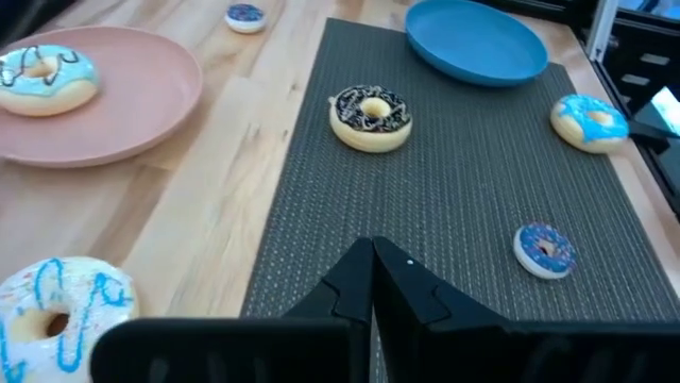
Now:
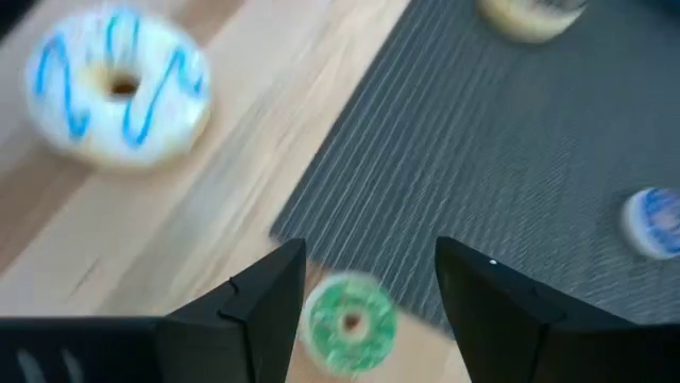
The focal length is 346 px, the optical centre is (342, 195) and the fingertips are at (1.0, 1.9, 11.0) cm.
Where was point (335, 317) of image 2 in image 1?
out of view
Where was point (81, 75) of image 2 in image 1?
[14, 329]
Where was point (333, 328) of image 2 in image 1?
out of view
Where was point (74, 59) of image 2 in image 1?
[7, 317]
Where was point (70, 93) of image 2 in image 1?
[6, 348]
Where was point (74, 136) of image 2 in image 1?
out of view
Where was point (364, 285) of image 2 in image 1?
out of view
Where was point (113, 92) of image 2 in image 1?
[46, 334]
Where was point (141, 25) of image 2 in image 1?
[64, 266]
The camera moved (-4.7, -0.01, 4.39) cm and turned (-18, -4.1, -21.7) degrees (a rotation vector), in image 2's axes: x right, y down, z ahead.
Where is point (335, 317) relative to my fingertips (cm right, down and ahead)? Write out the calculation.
Match in image 1: out of view, so can't triangulate
Depth by eye ≈ 17.7 cm
Right of the camera = (x - centre x) × depth / focal length = (335 - 342) × 17.7 / 346 = -0.4 cm
Down from the camera = (y - centre y) × depth / focal length = (317 - 195) × 17.7 / 346 = 6.2 cm
Offset = (right, down, depth) - fingertips = (-0.4, 6.2, 17.7) - (1.0, 1.9, 11.0) = (-1.4, 4.3, 6.7) cm
If I closed now, would that point be between the fingertips? no
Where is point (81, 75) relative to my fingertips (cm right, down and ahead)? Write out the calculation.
Match in image 1: (14, 329)
Lens distortion: small
With the camera's turn undone = (14, 329) rotated by (18, 4.1, 21.7) degrees = (58, 98)
Disparity in x = 58 - 81 = -23 px
Pixels from centre = 58 - 342 = -284 px
Depth = (focal length × move right - pixels from centre × move ahead) / disparity = (346 × (-4.7) - (-284) × 4.39) / (-23) = (-1626.2 - (-1246.76)) / (-23) = -379.44 / (-23) = 16.5 cm
Right of the camera ≈ -12.7 cm
Down from the camera ≈ -5.8 cm
Offset = (right, down, depth) - fingertips = (-12.7, -5.8, 16.5) - (1.0, 1.9, 11.0) = (-13.7, -7.7, 5.5) cm
If I closed now, would that point be between the fingertips? no
